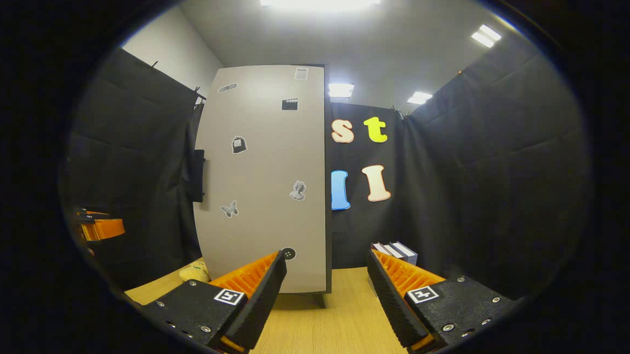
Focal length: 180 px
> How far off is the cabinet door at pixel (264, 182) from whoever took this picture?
Roughly 39.6 centimeters from the viewpoint.
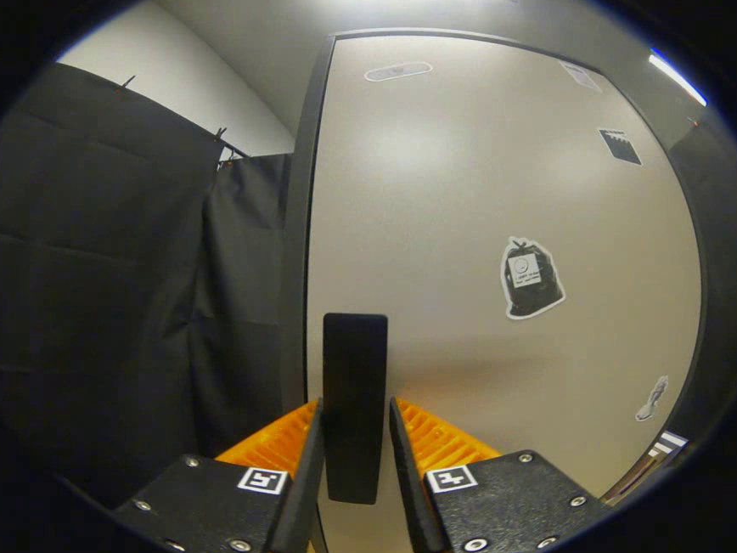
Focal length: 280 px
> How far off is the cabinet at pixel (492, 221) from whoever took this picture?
Roughly 14.9 centimeters from the viewpoint.
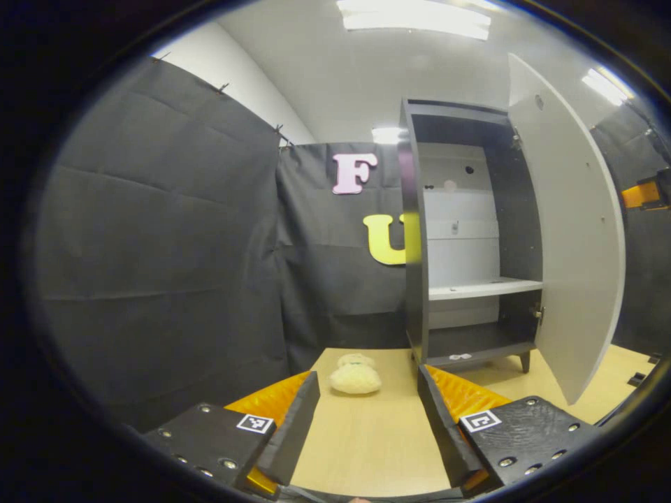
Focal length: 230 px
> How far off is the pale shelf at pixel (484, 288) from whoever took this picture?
Roughly 51.9 centimeters from the viewpoint.
